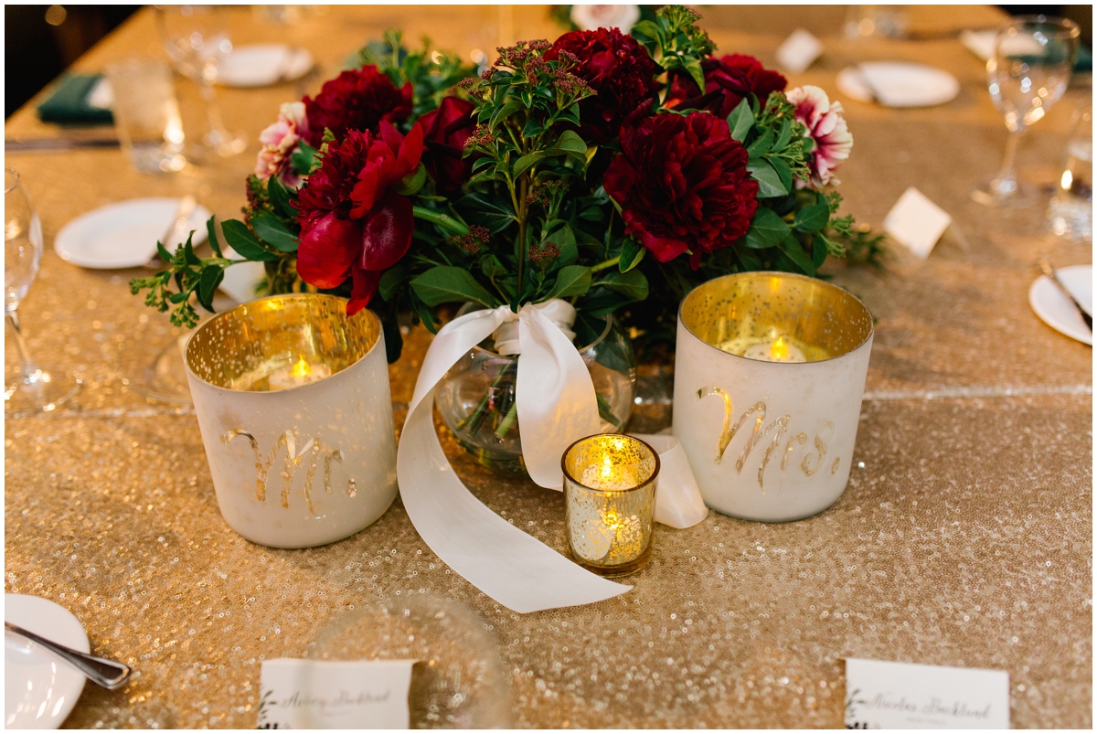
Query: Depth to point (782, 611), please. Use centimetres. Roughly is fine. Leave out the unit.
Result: 71
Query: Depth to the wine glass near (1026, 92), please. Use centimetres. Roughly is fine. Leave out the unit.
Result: 116
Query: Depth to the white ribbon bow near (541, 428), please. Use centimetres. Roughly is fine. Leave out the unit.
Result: 75
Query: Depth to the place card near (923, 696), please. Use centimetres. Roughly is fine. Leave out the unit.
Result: 66
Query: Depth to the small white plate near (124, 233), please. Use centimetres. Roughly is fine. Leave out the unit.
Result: 116
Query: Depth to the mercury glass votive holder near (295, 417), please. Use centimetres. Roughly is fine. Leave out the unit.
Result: 71
